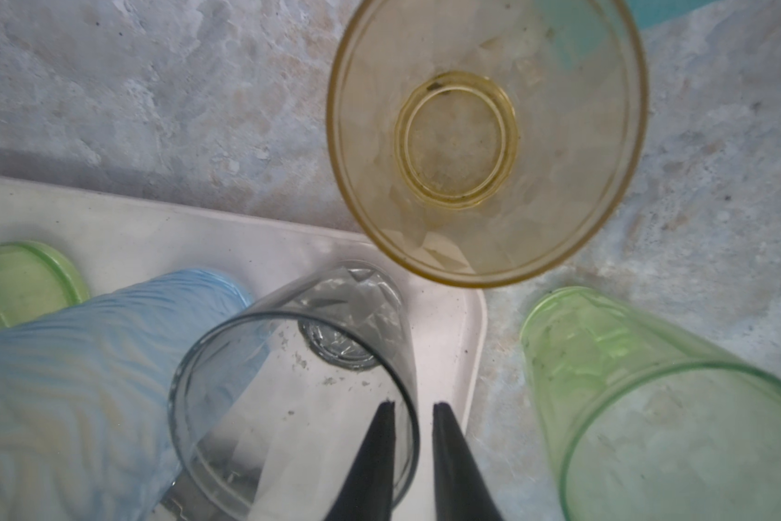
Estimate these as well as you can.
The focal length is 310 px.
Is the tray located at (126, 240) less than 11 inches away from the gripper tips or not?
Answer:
Yes
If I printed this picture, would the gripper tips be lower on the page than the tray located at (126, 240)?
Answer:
Yes
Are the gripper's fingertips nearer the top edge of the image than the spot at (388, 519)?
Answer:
Yes
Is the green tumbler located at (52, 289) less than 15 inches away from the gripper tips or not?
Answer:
Yes
